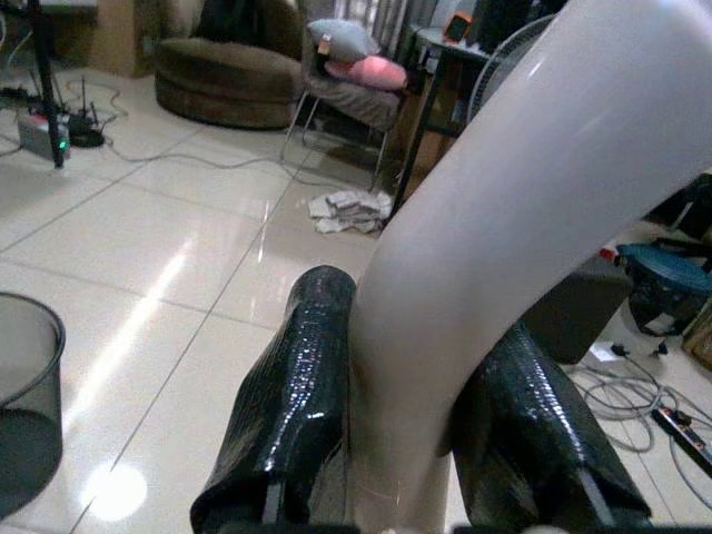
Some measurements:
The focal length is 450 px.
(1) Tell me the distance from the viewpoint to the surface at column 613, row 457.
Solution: The depth of the surface at column 613, row 457 is 0.062 metres.
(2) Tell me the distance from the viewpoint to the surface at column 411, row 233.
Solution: The depth of the surface at column 411, row 233 is 0.062 metres.
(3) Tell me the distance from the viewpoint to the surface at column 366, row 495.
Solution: The depth of the surface at column 366, row 495 is 0.079 metres.
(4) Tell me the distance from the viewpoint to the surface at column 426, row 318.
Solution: The depth of the surface at column 426, row 318 is 0.060 metres.
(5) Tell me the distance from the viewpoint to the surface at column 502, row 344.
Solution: The depth of the surface at column 502, row 344 is 0.064 metres.
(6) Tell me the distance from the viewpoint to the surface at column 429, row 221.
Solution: The depth of the surface at column 429, row 221 is 0.060 metres.
